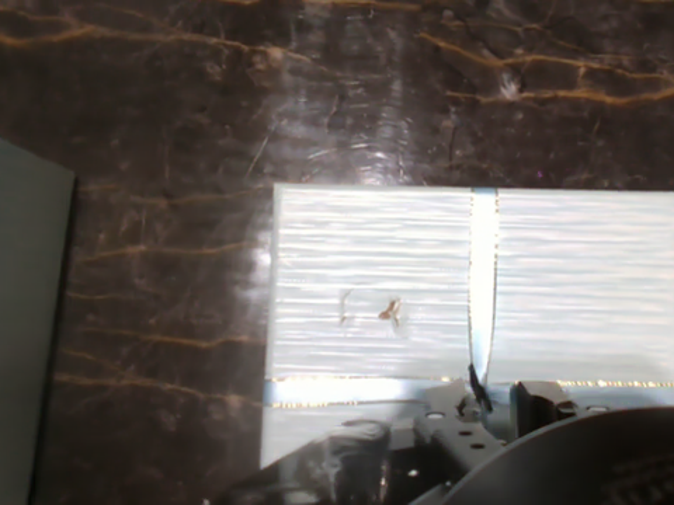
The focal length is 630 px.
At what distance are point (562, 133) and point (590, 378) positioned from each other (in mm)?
104

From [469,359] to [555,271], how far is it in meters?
0.04

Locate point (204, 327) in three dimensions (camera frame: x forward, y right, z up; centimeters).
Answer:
(26.6, -5.4, -3.1)

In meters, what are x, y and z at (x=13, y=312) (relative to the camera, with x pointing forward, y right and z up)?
(0.240, -0.116, -0.022)

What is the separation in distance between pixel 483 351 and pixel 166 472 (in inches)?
5.38

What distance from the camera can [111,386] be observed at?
267mm

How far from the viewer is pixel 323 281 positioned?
0.23m

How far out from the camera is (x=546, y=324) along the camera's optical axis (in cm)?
22.5

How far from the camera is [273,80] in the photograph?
0.28 meters

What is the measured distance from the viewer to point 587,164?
261 mm

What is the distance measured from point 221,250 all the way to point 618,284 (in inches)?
6.19

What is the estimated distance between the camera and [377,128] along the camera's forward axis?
0.27 meters

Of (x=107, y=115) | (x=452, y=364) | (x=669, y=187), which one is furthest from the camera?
(x=107, y=115)

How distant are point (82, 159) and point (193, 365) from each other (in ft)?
0.33

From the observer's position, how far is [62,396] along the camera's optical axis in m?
0.27

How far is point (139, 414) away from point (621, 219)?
0.666ft

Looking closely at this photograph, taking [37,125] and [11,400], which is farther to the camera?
[37,125]

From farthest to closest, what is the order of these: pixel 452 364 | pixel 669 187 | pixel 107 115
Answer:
pixel 107 115 → pixel 669 187 → pixel 452 364

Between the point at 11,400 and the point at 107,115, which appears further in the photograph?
the point at 107,115

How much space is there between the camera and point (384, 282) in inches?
9.11

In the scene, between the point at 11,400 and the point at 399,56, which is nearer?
the point at 11,400

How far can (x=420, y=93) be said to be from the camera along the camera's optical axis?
27.0cm

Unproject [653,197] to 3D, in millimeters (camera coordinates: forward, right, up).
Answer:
(227, 117, 20)
